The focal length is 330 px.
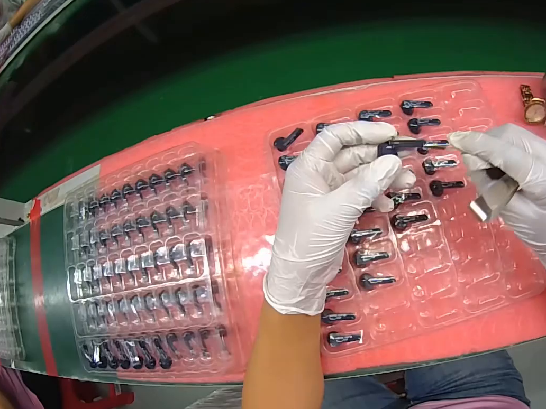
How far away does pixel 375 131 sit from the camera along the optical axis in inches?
8.88

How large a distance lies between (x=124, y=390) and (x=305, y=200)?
150.5 cm

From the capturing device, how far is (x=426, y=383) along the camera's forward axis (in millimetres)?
451

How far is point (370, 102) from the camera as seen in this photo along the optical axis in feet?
1.093

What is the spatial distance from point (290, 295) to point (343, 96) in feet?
0.797

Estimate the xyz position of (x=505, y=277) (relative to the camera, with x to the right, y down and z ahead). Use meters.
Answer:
(0.231, 0.070, 0.262)

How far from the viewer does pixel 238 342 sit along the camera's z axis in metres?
0.328

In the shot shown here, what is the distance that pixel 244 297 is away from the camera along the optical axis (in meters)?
0.357

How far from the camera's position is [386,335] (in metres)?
0.300

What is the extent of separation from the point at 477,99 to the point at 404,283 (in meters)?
0.223

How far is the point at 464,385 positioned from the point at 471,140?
0.423 metres

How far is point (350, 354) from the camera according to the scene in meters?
0.311

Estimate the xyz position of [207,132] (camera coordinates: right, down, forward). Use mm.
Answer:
(-88, -94, 415)

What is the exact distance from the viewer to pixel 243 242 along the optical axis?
0.370 m

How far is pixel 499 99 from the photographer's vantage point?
30.4cm

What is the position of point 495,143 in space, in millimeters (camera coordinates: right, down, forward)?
(141, -46, 177)

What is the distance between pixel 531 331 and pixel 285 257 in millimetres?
284
